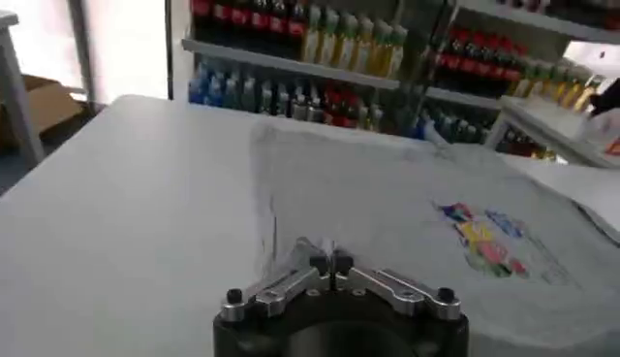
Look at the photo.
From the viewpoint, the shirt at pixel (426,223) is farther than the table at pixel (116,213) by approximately 3.8 in.
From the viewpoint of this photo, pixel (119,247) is 11.8 in away.
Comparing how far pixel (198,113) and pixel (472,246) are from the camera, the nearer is pixel (472,246).
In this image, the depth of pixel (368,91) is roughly 61.8 in.
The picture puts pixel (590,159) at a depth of 36.2 in.
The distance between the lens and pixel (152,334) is 9.5 in.
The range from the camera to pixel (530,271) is 15.3 in.
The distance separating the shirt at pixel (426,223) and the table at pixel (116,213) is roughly 14.6 in.
